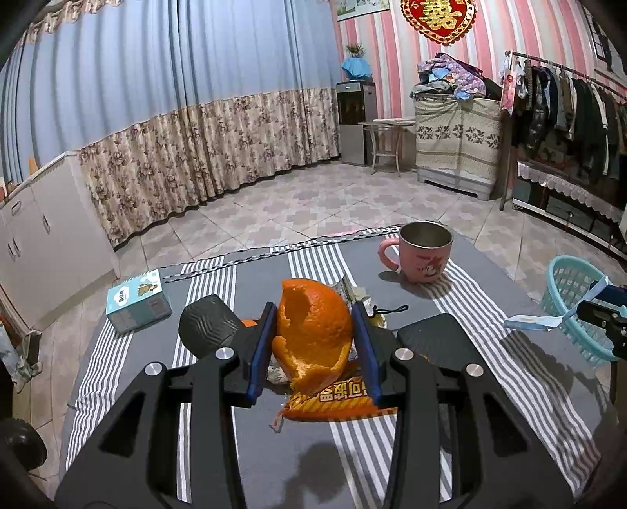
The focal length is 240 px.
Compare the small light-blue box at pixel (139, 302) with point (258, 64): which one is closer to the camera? the small light-blue box at pixel (139, 302)
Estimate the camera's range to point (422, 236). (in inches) 13.0 inches
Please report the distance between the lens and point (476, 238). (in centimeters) 121.6 centimeters
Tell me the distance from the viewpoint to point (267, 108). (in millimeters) 2165 millimeters
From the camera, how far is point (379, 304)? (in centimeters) 30.1 centimeters
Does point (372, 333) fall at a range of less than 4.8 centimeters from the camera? no
